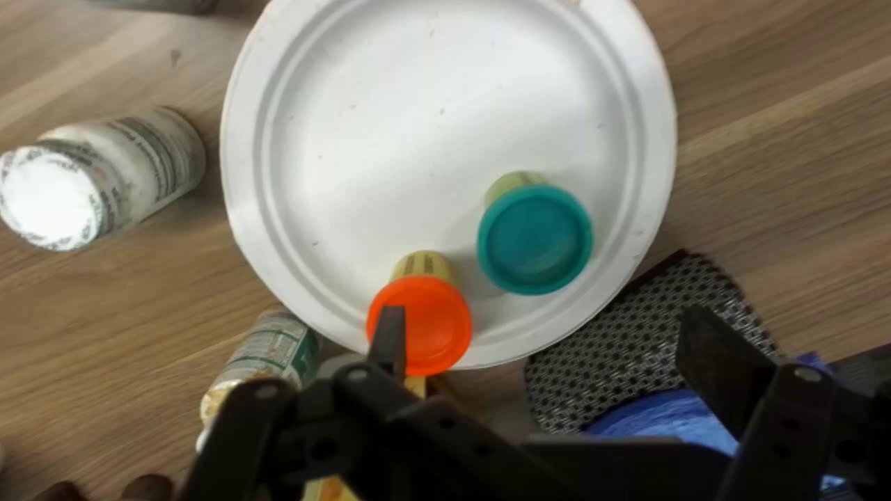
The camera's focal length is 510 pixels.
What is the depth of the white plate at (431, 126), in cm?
24.9
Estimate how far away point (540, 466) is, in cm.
7.9
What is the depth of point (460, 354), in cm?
24.6
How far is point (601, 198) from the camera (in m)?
0.27
